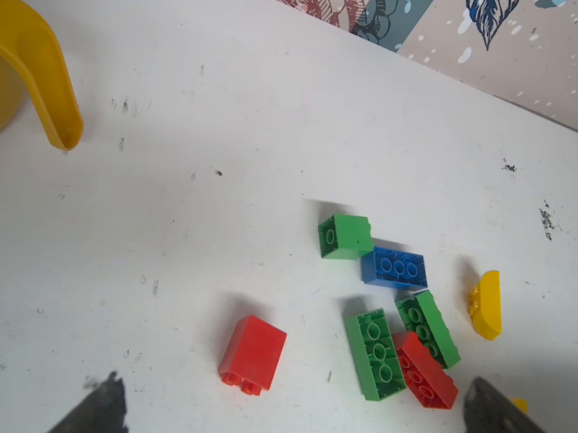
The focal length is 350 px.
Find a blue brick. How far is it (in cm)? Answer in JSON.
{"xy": [396, 270], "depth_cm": 35.2}
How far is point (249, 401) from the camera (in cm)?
26.1
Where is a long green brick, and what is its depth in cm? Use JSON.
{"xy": [372, 345], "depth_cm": 30.1}
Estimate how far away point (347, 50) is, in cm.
48.2
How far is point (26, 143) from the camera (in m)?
0.263
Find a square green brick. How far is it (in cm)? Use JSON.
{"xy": [344, 231], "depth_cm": 32.0}
